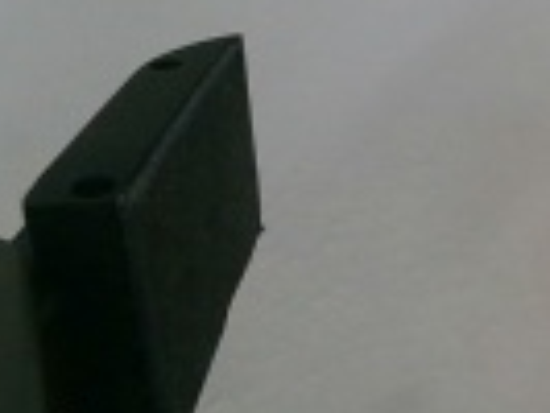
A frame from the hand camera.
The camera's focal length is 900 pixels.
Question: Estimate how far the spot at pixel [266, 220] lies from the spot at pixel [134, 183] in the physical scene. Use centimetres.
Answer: Somewhere around 12.5 centimetres.

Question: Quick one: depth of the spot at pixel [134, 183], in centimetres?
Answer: The camera is 8.0 centimetres from the spot at pixel [134, 183].

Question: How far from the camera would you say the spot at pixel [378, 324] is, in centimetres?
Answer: 19.3 centimetres, roughly.

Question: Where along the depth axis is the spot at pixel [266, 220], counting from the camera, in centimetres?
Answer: It's about 20.4 centimetres away.

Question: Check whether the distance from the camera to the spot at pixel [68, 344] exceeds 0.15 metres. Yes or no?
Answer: no

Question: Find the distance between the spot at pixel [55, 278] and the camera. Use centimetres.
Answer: Looks like 8.2 centimetres.

